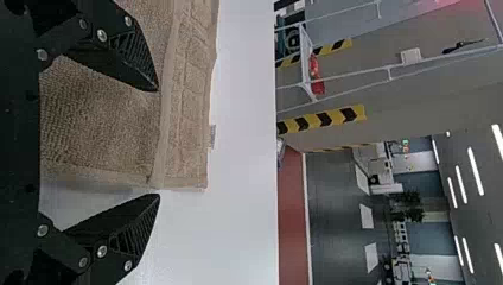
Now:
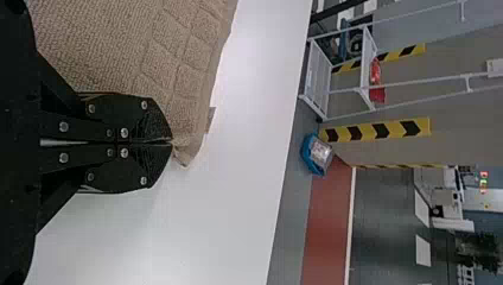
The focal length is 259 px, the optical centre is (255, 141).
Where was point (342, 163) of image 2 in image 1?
[293, 151]
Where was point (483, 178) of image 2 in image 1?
[405, 145]
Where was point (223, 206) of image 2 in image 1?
[244, 234]
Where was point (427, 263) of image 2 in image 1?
[370, 225]
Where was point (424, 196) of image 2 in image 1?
[362, 168]
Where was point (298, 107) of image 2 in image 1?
hidden
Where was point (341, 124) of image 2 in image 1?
[289, 116]
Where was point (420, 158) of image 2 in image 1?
[358, 139]
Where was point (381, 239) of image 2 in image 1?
[333, 213]
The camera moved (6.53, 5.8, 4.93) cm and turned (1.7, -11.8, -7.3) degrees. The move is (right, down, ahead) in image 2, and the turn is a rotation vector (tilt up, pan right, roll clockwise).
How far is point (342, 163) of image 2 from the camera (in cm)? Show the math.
In image 1: (293, 151)
Lens distortion: small
With the camera's turn undone = (293, 151) rotated by (-1.7, 11.8, 7.3) degrees = (348, 168)
Parallax in x = 348 − 342 = 6 px, too small to triangulate
Estimated depth ≈ 259.5 cm
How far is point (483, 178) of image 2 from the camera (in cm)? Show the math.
In image 1: (405, 145)
Lens distortion: small
With the camera's turn undone = (405, 145) rotated by (-1.7, 11.8, 7.3) degrees = (485, 180)
Parallax in x = 485 − 483 = 2 px, too small to triangulate
Estimated depth ≈ 928.1 cm
